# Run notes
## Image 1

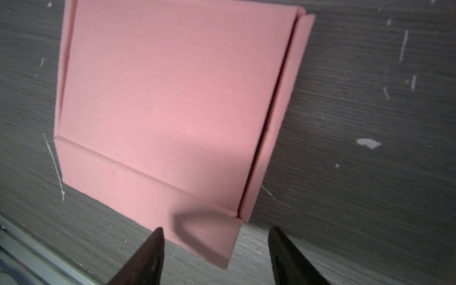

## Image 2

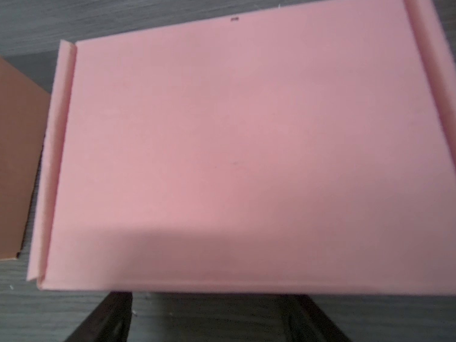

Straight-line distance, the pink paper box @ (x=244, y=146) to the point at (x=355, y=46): 6 centimeters.
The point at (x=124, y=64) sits 9 centimeters from the camera.
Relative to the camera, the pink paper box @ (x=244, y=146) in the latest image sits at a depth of 8 centimeters.
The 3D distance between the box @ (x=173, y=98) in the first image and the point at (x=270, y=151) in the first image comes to 6 centimeters.
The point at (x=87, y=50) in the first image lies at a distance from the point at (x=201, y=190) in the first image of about 11 centimeters.
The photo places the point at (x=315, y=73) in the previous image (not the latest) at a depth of 11 centimeters.
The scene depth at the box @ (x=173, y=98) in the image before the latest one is 9 centimeters.
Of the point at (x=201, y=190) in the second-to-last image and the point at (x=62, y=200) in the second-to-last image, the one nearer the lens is the point at (x=201, y=190) in the second-to-last image.
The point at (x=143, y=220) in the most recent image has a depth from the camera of 7 centimeters.
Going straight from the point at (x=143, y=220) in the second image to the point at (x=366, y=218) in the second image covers 8 centimeters.
